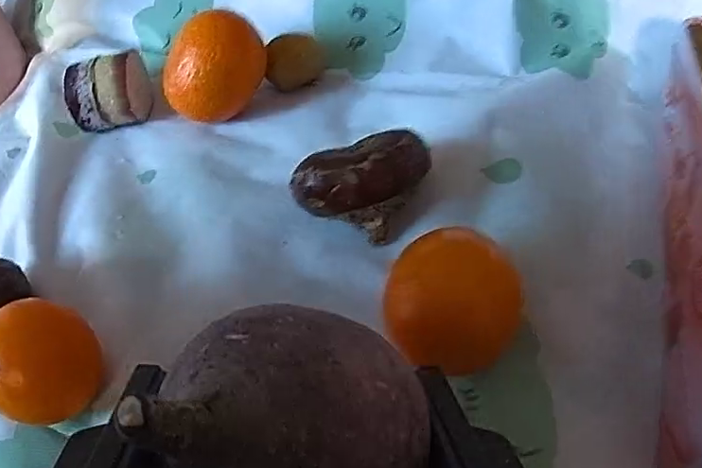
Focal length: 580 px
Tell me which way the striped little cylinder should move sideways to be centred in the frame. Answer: right
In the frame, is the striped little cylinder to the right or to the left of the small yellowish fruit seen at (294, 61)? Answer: left
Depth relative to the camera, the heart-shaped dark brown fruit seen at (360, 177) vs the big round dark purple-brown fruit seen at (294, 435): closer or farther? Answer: farther
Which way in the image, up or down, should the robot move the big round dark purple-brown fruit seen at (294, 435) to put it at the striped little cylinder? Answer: up
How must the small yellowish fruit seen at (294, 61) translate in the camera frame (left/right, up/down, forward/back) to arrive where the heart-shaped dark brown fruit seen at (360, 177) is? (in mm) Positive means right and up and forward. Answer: [17, -56, -78]
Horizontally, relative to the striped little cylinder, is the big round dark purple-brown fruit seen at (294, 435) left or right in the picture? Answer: right
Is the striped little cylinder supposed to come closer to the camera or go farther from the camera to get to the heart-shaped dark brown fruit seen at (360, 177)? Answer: closer
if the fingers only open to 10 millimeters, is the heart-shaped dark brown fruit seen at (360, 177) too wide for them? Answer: Yes.
